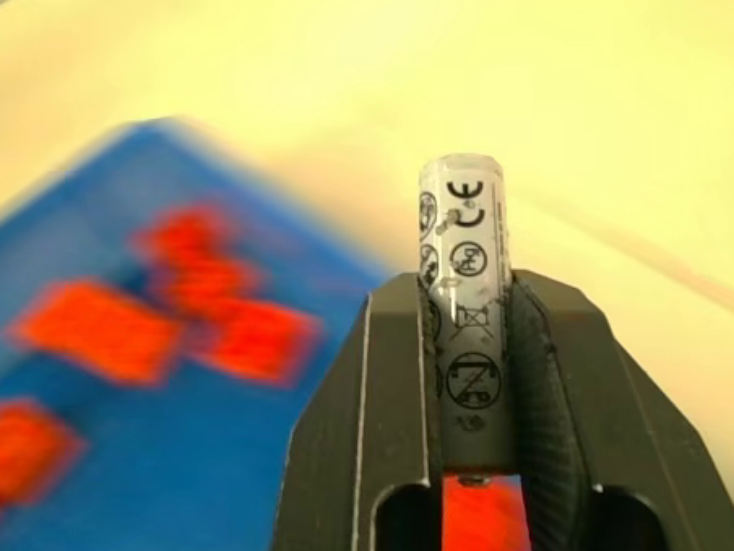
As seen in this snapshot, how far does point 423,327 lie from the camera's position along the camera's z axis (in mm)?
78

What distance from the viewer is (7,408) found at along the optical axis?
0.830ft

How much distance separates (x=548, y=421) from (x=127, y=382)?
21.6 centimetres

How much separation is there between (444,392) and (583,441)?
24mm

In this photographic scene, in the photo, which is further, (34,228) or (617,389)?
(34,228)

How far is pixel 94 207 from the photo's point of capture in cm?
28.4

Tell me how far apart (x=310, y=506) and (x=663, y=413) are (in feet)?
0.119

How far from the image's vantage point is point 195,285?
0.881 ft

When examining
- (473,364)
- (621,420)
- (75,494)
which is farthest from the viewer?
(75,494)

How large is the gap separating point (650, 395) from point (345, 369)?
0.106 ft

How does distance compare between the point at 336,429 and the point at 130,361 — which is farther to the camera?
the point at 130,361

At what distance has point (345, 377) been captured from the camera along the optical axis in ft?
0.232

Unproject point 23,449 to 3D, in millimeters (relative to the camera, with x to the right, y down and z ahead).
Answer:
(-128, 65, 240)

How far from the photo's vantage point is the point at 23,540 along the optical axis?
225mm

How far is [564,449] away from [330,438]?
23 mm

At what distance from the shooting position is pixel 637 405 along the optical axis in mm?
65

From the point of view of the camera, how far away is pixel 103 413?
0.246m

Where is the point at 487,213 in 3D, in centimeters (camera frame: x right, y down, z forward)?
(1.8, -0.9, 9.5)

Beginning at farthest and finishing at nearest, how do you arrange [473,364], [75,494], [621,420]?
1. [75,494]
2. [473,364]
3. [621,420]

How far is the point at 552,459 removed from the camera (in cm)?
6.7

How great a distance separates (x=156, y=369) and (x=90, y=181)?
0.299 ft

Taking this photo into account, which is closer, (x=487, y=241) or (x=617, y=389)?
(x=617, y=389)

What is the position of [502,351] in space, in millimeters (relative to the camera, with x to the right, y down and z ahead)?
(18, 10, 86)
